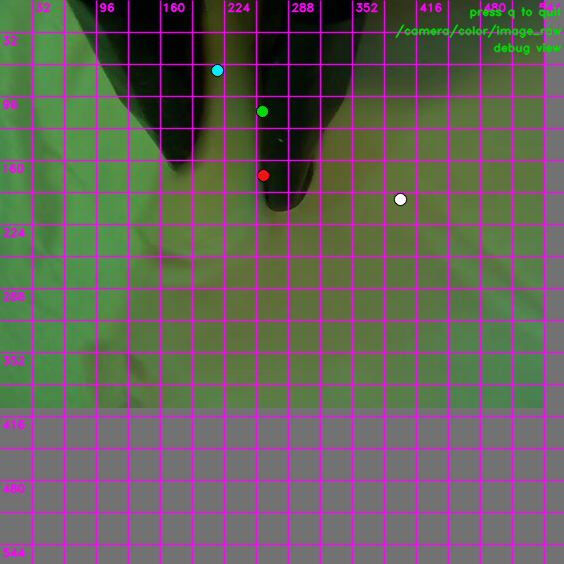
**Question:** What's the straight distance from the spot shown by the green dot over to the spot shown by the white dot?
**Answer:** About 5.0 cm

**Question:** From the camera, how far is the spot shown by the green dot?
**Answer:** About 6.4 cm

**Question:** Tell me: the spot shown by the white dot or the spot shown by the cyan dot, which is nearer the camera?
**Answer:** The spot shown by the cyan dot

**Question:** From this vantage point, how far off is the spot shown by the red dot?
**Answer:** About 7.4 cm

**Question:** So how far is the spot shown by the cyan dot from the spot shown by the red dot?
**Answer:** About 2.3 cm

